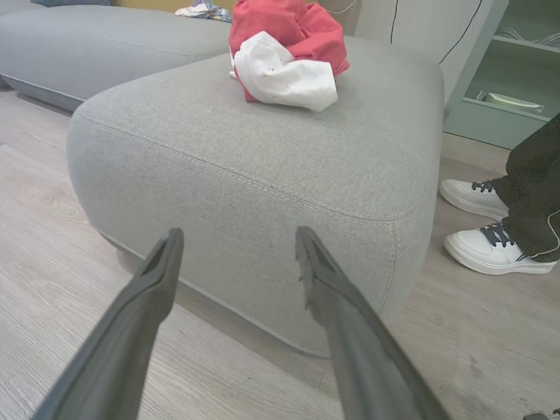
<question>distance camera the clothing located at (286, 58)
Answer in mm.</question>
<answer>374 millimeters, roughly.</answer>
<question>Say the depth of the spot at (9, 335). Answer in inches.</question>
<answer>17.4 inches, roughly.</answer>
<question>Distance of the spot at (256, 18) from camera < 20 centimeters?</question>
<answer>no</answer>
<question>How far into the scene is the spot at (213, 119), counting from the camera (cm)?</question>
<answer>Depth: 36.4 centimeters.</answer>
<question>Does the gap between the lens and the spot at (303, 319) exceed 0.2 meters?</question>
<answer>yes</answer>
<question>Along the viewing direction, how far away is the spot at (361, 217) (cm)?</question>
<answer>It's 29.9 centimeters away.</answer>
